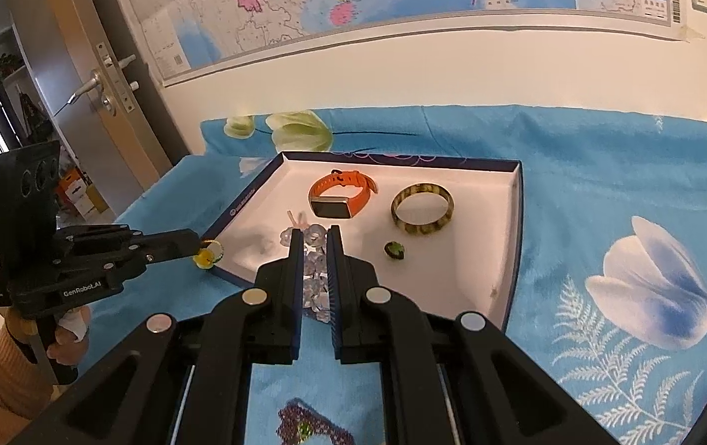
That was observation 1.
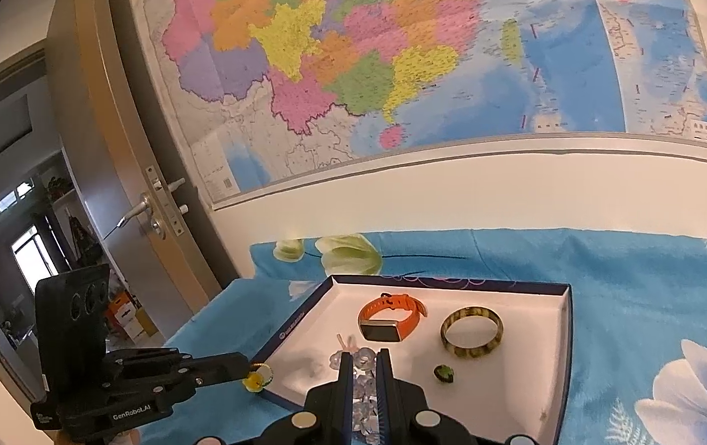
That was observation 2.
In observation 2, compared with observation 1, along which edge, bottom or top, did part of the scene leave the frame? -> Bottom.
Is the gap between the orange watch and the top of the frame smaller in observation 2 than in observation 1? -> No.
